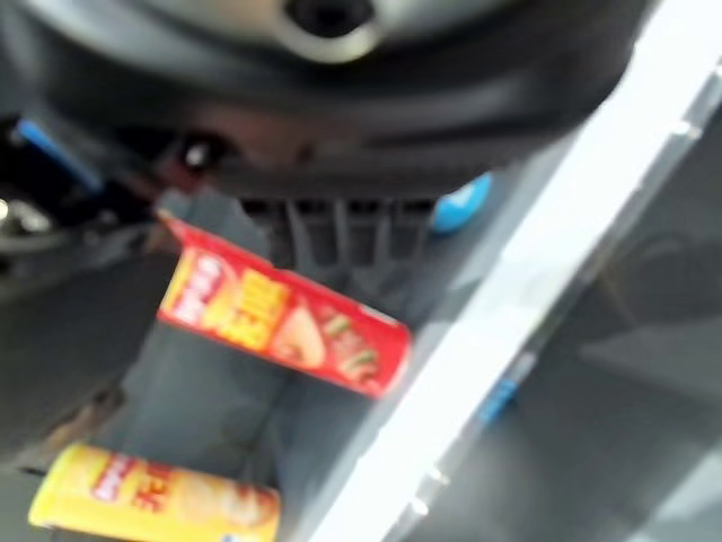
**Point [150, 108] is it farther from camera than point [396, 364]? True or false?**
false

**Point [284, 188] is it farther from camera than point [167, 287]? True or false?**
false

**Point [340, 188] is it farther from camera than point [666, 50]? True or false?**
false

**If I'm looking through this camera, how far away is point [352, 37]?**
approx. 4.1 cm

